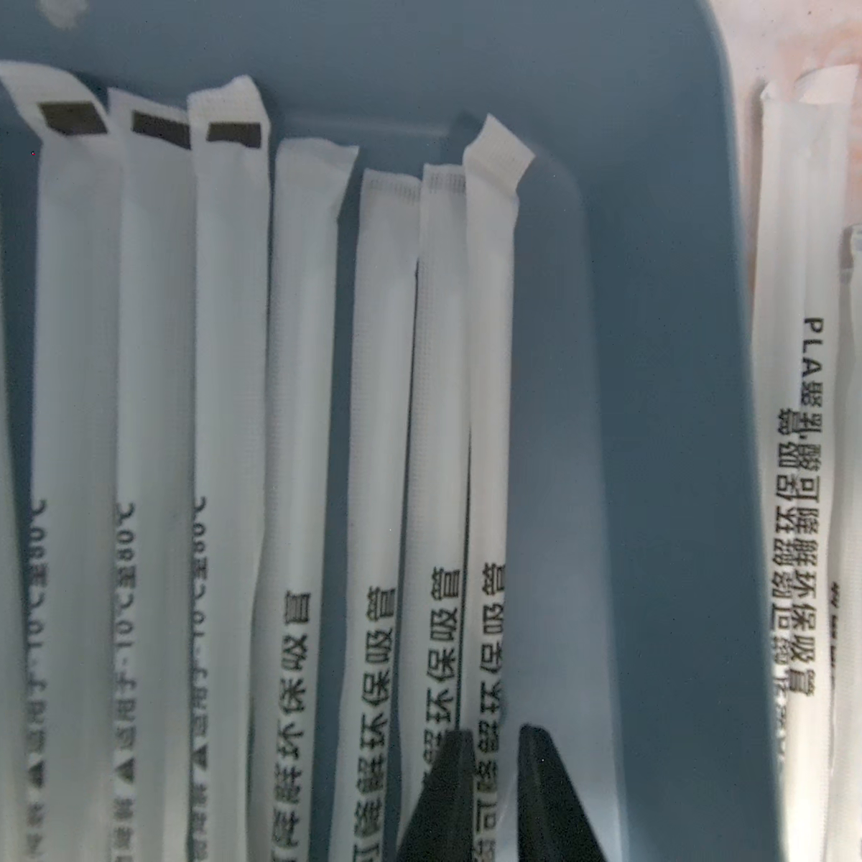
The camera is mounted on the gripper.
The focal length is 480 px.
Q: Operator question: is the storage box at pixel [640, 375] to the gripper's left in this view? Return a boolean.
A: false
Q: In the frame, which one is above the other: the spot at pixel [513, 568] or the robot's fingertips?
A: In the frame, the spot at pixel [513, 568] is above the robot's fingertips.
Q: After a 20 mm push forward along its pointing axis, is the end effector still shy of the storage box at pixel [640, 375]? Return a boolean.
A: true
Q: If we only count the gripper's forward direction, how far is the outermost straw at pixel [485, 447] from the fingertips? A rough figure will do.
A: Still 0.03 m.
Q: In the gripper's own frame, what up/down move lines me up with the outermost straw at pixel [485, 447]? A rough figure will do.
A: It's 0.05 m up in the gripper's frame.
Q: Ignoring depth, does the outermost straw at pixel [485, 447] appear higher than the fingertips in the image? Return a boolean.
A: True.
